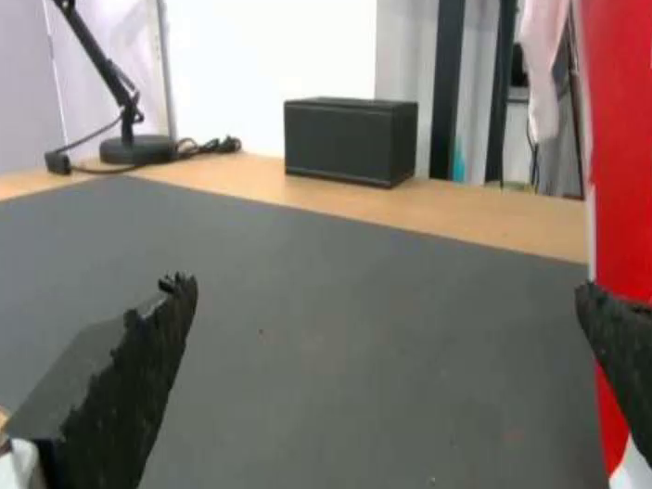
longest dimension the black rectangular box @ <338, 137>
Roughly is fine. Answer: 23 cm.
